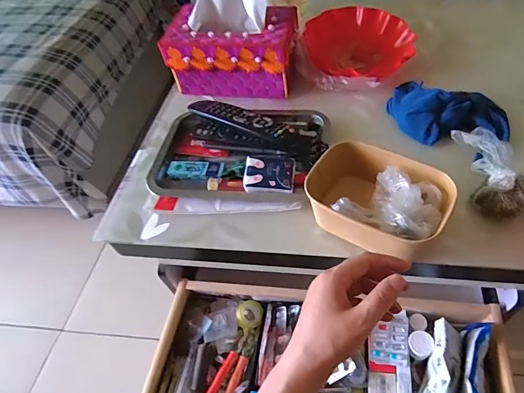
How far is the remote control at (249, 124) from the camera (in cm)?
54.4
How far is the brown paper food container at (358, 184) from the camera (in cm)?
44.7
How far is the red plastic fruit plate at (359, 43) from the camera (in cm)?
67.2
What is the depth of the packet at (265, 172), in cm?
48.3
